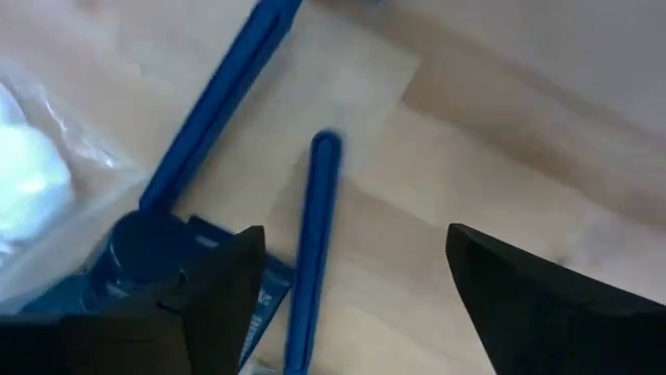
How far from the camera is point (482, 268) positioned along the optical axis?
0.086 metres

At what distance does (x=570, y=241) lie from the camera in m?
0.111

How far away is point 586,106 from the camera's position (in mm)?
99

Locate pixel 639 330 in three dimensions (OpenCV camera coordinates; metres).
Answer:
(0.044, 0.021, 0.048)

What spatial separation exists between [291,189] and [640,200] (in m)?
0.111

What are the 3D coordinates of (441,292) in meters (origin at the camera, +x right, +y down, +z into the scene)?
(0.040, 0.039, 0.123)

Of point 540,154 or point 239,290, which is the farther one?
point 540,154

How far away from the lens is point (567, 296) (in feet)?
0.203

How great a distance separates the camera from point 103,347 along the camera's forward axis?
4.0cm

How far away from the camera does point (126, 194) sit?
0.132 metres

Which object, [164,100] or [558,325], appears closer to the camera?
[558,325]

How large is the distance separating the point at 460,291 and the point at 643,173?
0.067 metres

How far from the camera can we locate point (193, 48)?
0.369ft

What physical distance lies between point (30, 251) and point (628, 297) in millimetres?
190

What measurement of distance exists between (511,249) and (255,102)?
88 mm

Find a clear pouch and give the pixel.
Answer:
[30, 178]

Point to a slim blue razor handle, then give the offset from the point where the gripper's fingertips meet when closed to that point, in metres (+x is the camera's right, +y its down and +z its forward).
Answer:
(311, 250), offset (-0.017, 0.003, 0.005)

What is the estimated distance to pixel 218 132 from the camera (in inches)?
4.43

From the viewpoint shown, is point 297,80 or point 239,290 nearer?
point 239,290
